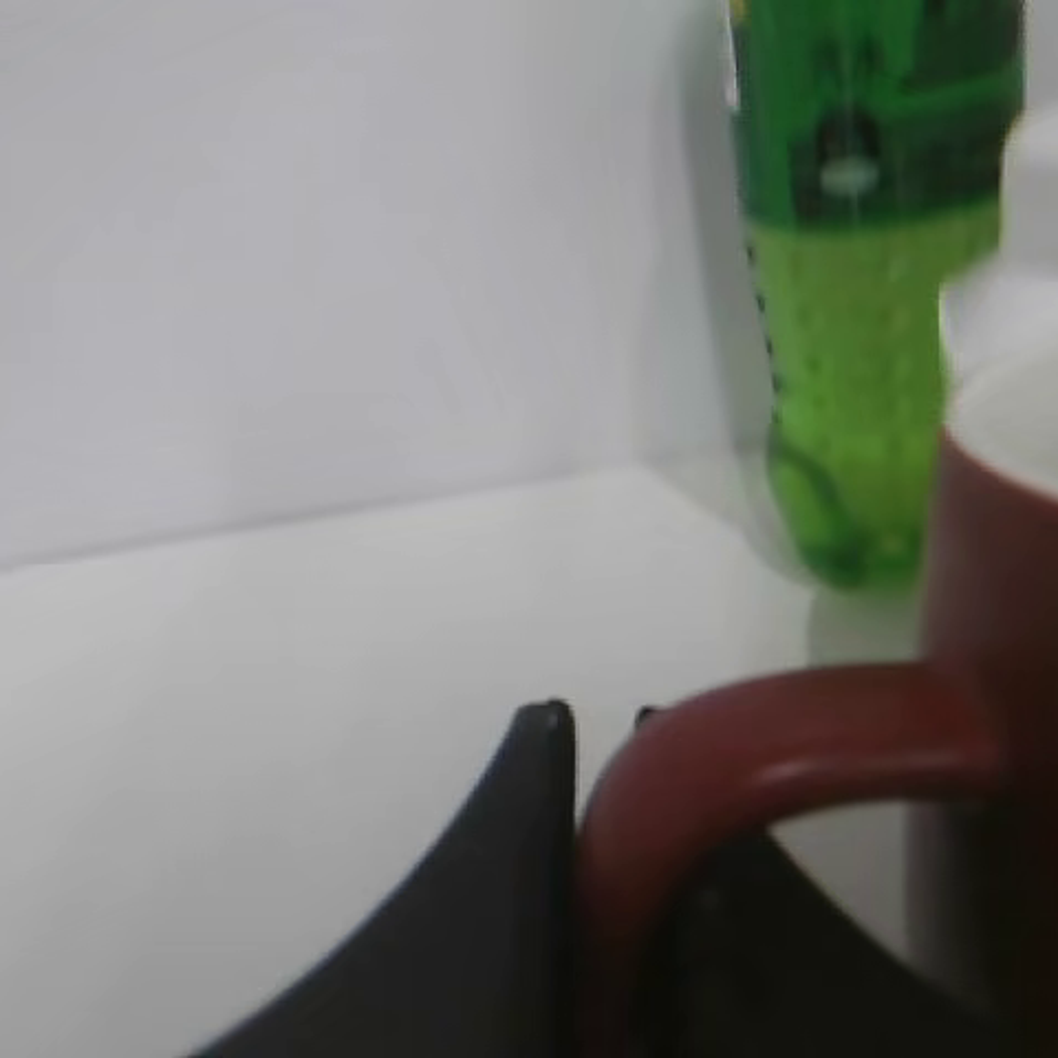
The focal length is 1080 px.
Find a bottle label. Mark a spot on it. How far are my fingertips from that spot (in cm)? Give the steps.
Where the fingertips would meet: pixel (595, 778), depth ~ 12.0 cm
Bottle label: pixel (876, 109), depth ~ 20.3 cm
Ahead = object depth - fingertip depth = 20.3 - 12.0 = 8.3 cm
Right of the fingertips ~ 5.4 cm
Down from the fingertips ~ -10.3 cm
Straight-line distance = sqrt(ahead**2 + right**2 + down**2) = sqrt(8.3**2 + 5.4**2 + (-10.3)**2) = 14.3 cm
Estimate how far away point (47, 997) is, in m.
0.187
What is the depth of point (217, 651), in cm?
27.5
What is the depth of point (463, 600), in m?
0.277
